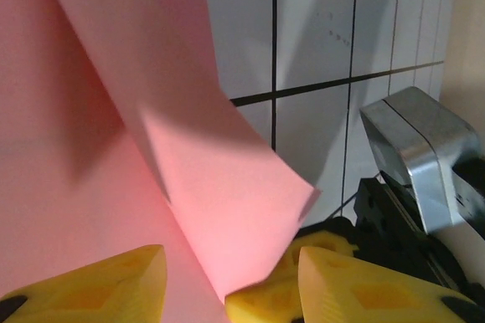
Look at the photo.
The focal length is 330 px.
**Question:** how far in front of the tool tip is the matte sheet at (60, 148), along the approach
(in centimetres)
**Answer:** Around 1.2 centimetres

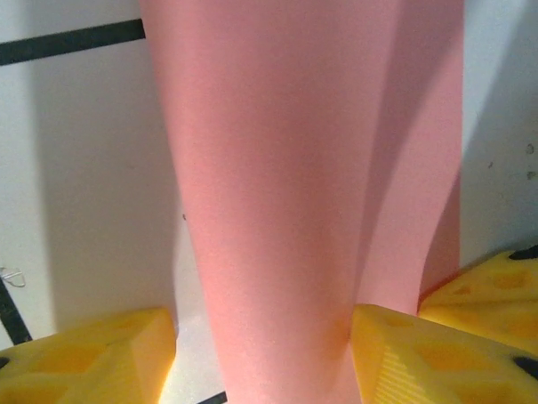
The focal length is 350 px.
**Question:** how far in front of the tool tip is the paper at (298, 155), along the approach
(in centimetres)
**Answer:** Around 1.6 centimetres

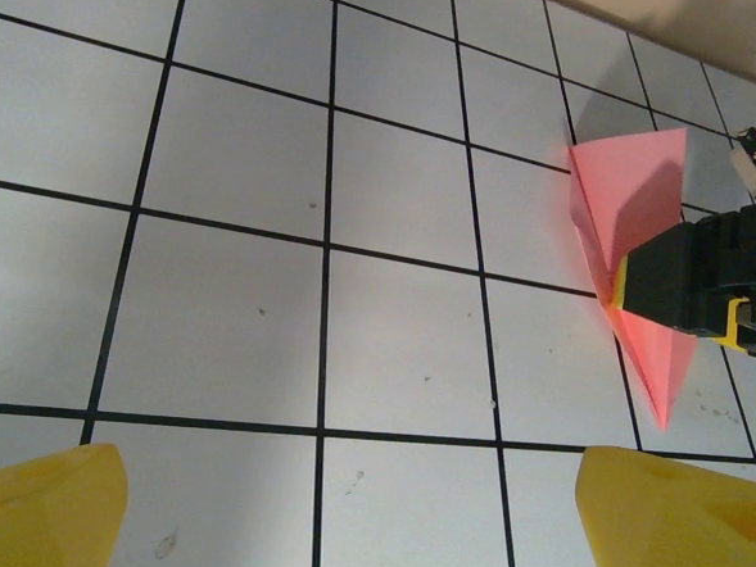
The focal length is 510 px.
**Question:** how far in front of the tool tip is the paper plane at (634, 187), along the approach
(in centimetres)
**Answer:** Around 27.8 centimetres

